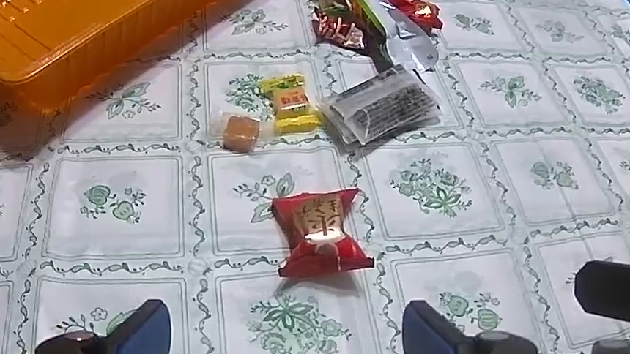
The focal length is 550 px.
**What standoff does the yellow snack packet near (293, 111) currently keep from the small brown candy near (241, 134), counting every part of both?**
1.3 centimeters.

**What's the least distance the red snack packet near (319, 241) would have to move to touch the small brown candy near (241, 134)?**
4.8 centimeters.

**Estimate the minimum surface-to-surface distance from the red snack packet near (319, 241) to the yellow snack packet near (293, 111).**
6.4 centimeters.

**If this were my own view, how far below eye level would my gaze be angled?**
52°.

